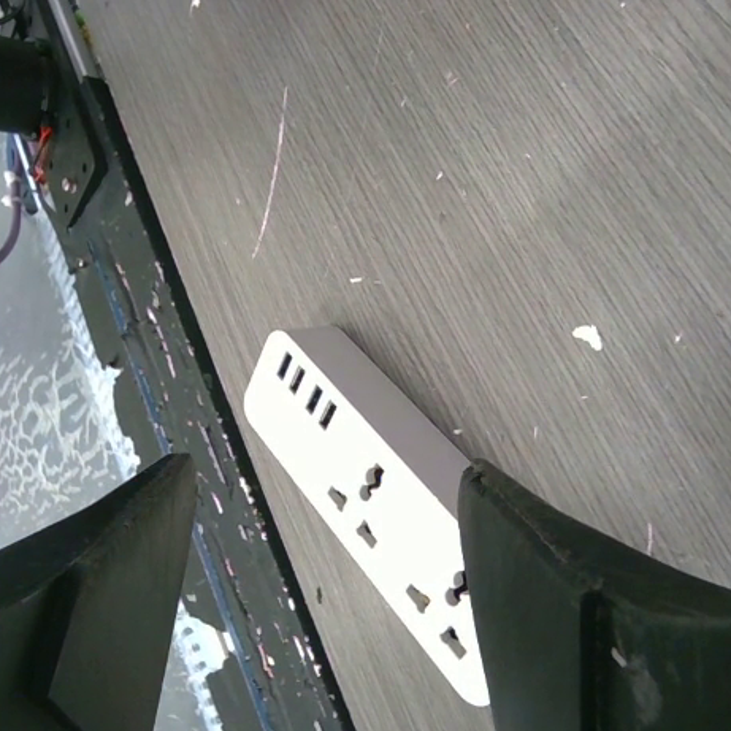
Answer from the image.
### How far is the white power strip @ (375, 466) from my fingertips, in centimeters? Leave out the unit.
10.3

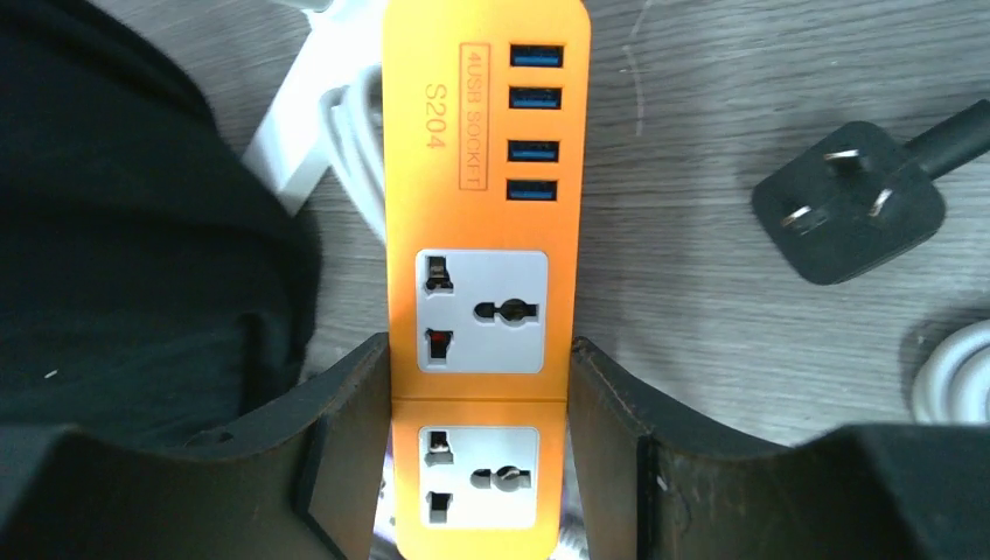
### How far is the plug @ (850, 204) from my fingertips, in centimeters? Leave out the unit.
10.6

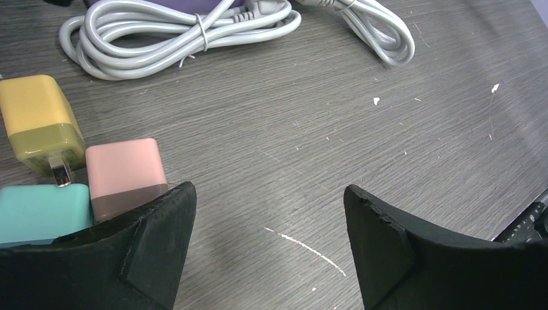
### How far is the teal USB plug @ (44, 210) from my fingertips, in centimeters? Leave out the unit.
11.5

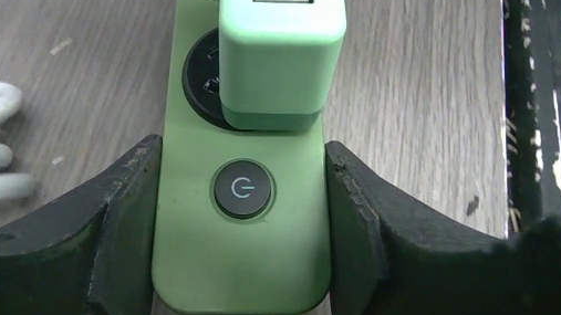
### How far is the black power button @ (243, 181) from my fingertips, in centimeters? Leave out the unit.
2.5

